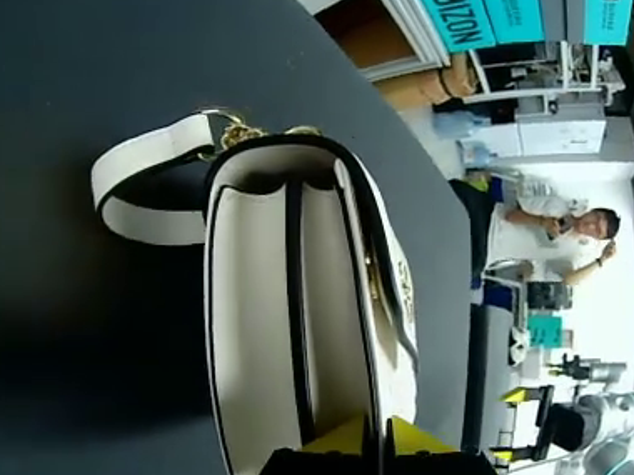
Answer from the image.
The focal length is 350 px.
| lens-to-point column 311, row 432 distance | 104 mm |
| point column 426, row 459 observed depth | 72 mm |
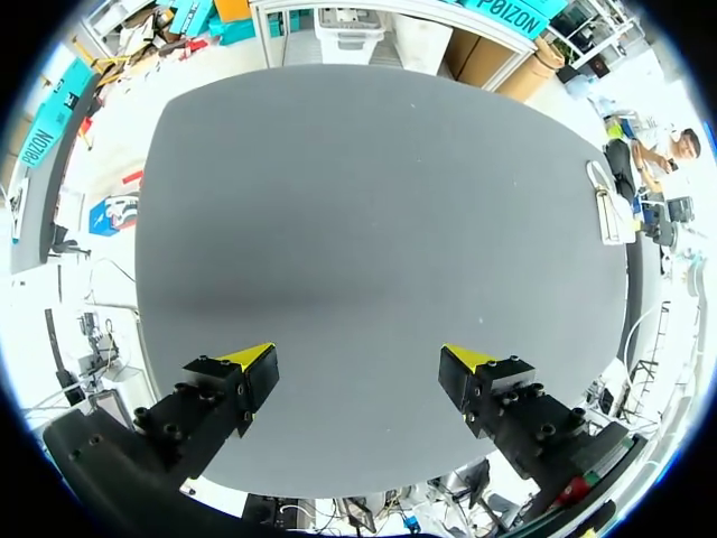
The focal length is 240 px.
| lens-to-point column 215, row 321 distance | 244 mm |
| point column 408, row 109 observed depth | 282 mm |
